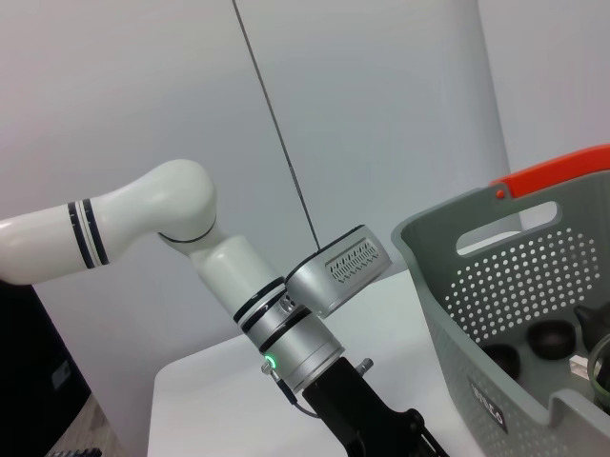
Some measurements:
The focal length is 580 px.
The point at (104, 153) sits 76.3 centimetres from the camera.
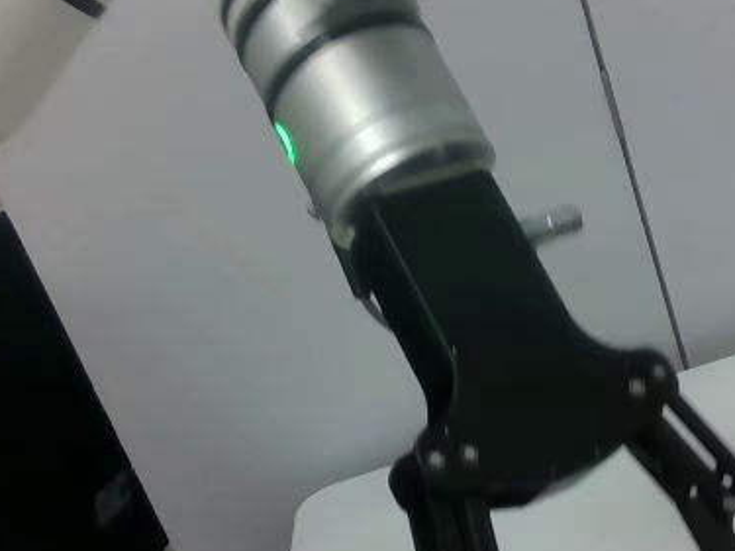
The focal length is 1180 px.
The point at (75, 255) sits 81.6 centimetres from the camera.
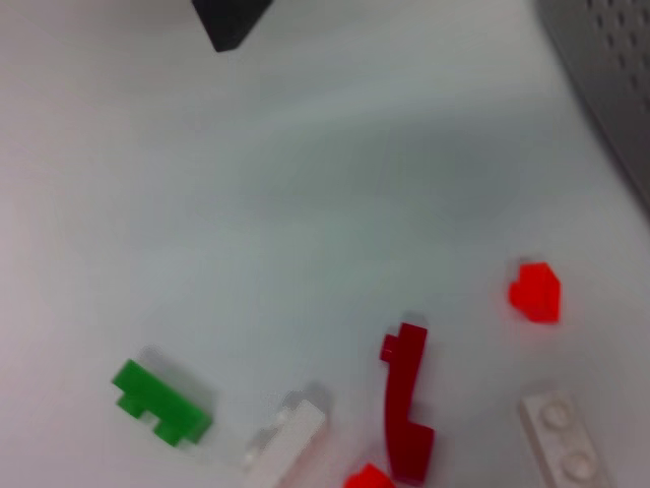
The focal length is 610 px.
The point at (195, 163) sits 25.2 centimetres from the camera.
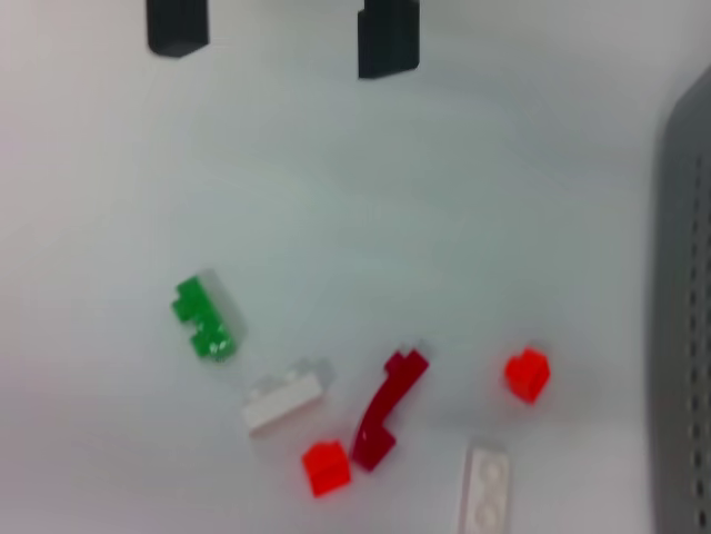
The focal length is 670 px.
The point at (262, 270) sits 28.1 centimetres from the camera.
